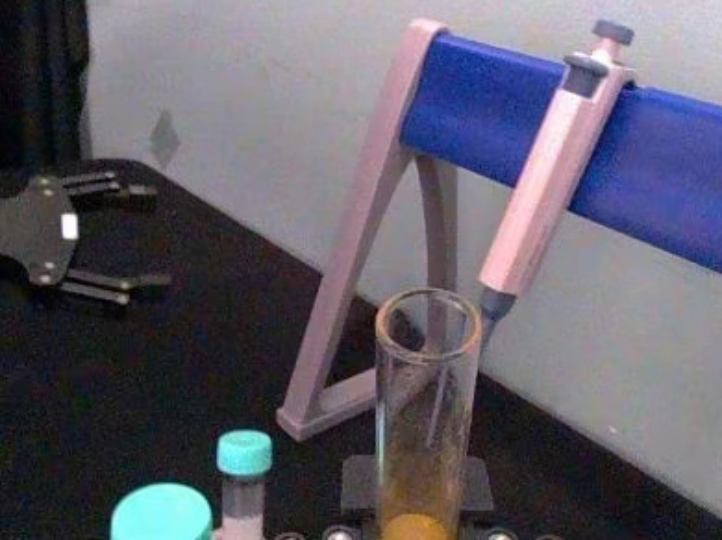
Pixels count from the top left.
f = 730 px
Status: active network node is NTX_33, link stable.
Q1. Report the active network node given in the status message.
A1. NTX_33

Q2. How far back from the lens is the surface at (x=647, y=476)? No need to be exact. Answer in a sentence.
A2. I'd estimate 49 cm.

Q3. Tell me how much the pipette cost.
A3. I can't tell its price from a photo.

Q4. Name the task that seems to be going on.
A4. Apparently robotic lab work, perhaps handling samples.

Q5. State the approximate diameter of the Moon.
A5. About 3,474 kilometres.

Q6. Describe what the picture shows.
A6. A pink pipette hangs on a blue and pink stand on a black surface, with a clear glass tube holding something orange-brown, two turquoise-capped containers and a black robotic gripper nearby.

